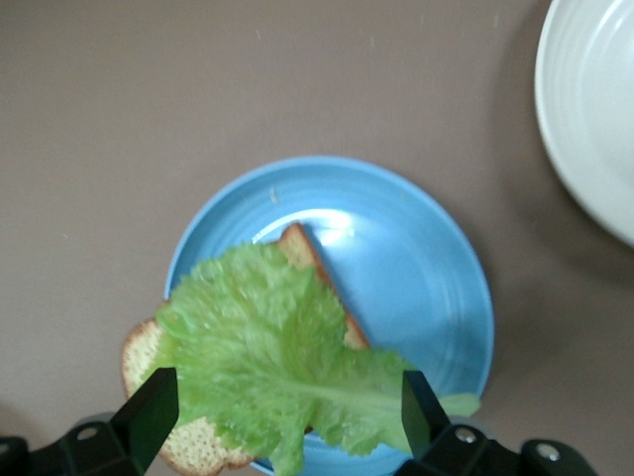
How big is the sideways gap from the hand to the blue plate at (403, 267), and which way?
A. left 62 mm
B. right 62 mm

B

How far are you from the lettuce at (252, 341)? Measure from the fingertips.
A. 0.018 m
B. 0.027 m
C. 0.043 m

C

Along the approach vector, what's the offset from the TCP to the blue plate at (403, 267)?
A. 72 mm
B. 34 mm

A

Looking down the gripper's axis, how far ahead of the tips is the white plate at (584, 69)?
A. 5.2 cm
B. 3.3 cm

A

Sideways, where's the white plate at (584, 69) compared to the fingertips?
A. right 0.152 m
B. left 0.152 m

A

